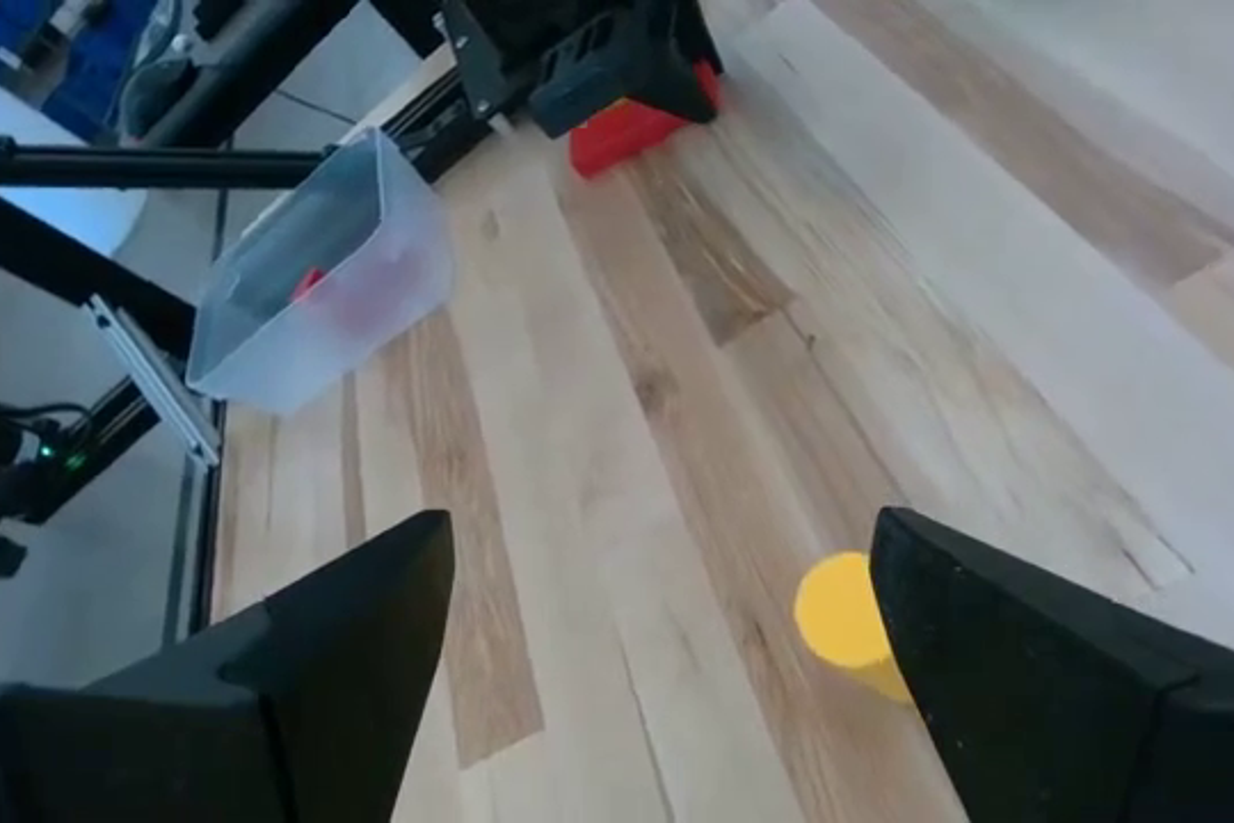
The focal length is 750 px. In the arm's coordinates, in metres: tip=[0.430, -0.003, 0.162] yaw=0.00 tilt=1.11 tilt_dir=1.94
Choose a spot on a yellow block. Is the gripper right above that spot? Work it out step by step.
Yellow block: at (839, 616)
Spot straight below the gripper: (956, 744)
Error right in the picture ≈ -0.008 m
Error up in the picture ≈ 0.022 m
Picture right, in the arm's axes = (cos(yaw), sin(yaw)) = (cos(0.00), sin(0.00)) = (1.000, 0.000)
Picture up, in the arm's axes = (-sin(yaw), cos(yaw)) = (0.000, 1.000)
Move = error right × picture right + error up × picture up = -0.008 × (1.000, 0.000) + 0.022 × (0.000, 1.000) = (-0.008, 0.022) m
New position = tip + move = (0.430, -0.003) + (-0.008, 0.022) = (0.422, 0.019) m
Distance to move = √((-0.008)² + 0.022²) = 0.023 m
Lined up (within 0.02 m)? 0.023 ≥ 0.02, so no
